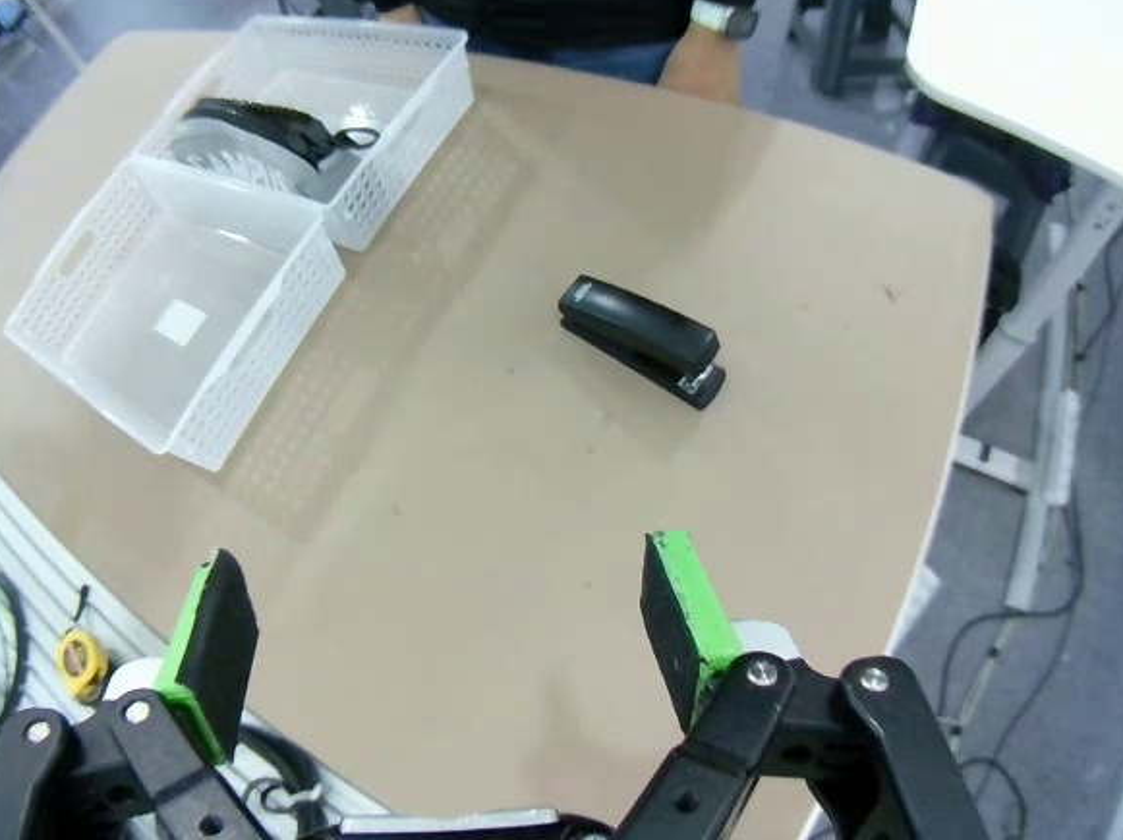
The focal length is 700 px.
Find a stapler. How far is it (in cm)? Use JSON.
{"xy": [642, 340], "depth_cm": 42.7}
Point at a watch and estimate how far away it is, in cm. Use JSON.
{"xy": [716, 26], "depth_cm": 57.9}
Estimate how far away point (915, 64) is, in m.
0.539
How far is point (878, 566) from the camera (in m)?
0.382
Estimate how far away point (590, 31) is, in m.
0.637
